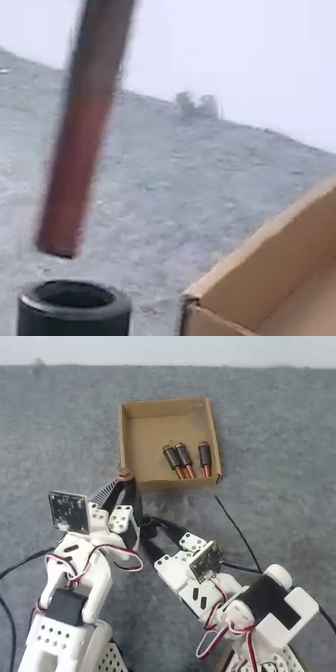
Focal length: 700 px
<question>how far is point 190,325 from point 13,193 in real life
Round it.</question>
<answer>19 cm</answer>
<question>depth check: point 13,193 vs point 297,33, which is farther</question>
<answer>Point 297,33</answer>
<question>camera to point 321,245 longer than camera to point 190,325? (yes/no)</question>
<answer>Yes</answer>
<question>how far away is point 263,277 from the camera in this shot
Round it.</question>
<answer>29 cm</answer>
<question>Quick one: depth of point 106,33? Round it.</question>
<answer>11 cm</answer>
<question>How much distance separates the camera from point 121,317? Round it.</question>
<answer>12 cm</answer>
